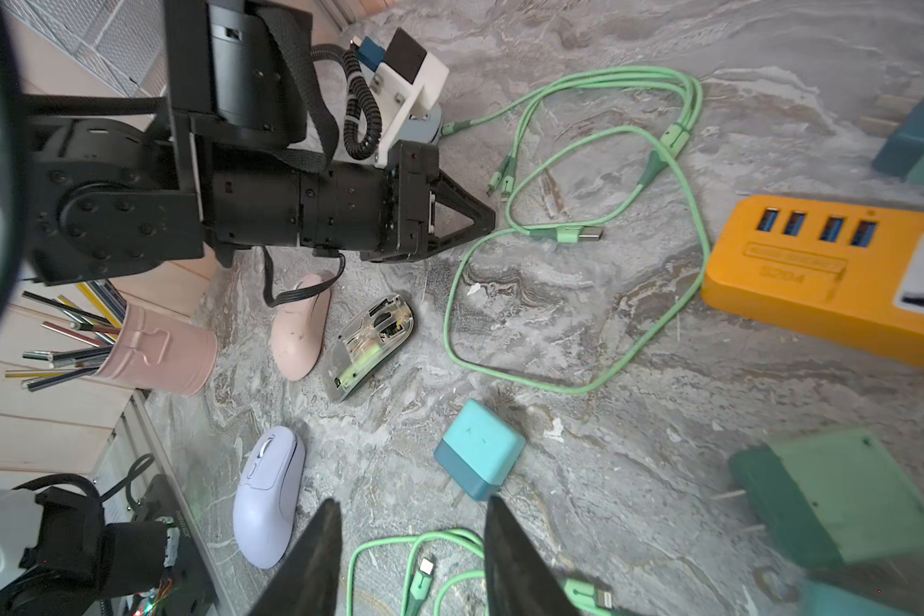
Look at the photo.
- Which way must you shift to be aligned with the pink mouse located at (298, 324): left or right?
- Pretty sure it's left.
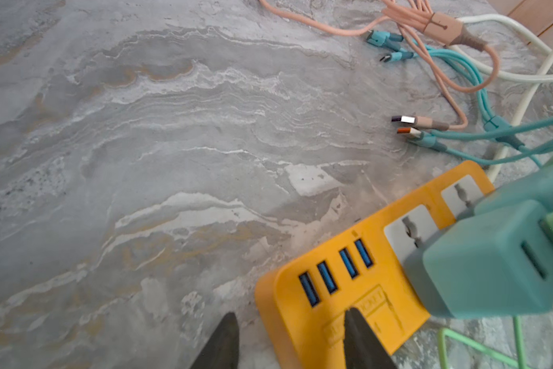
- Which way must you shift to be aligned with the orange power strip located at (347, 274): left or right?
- Pretty sure it's right.
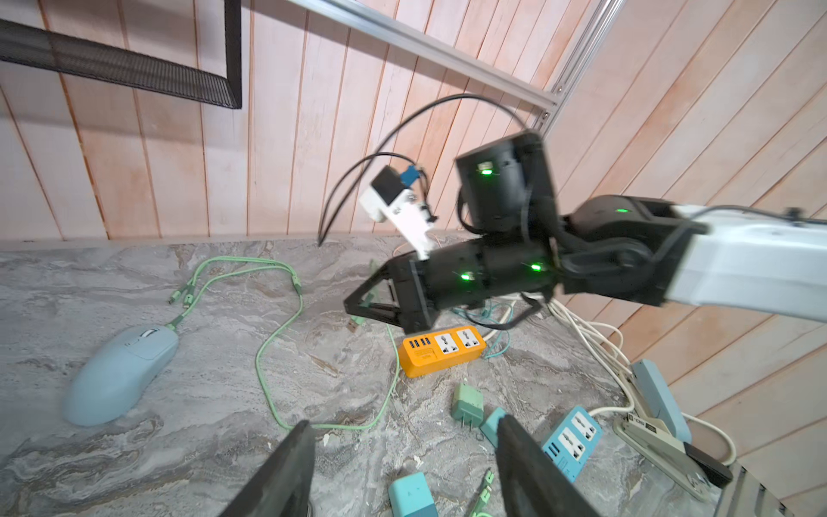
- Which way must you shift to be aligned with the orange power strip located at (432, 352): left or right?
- Pretty sure it's right.
